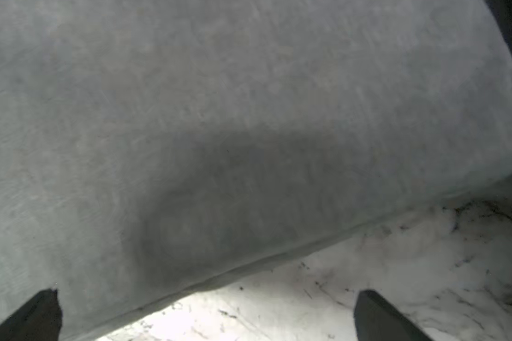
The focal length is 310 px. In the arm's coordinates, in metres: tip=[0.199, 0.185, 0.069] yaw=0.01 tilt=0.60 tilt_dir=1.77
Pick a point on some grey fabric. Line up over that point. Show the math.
Grey fabric: pixel (116, 79)
Spot straight below the gripper: (225, 281)
Error right in the image: about -0.045 m
Error up in the image: about 0.079 m
Image right, in the arm's axes = (cos(yaw), sin(yaw)) = (cos(0.01), sin(0.01)) = (1.000, 0.010)
Image up, in the arm's axes = (-sin(yaw), cos(yaw)) = (-0.010, 1.000)
Move = error right * image right + error up * image up = -0.045 * (1.000, 0.010) + 0.079 * (-0.010, 1.000) = (-0.046, 0.079) m
Goal = tip + move = (0.199, 0.185) + (-0.046, 0.079) = (0.153, 0.264) m
Distance to move = sqrt((-0.046)^2 + 0.079^2) = 0.091 m
Already lined up (within 0.02 m)? 0.091 >= 0.02, so no
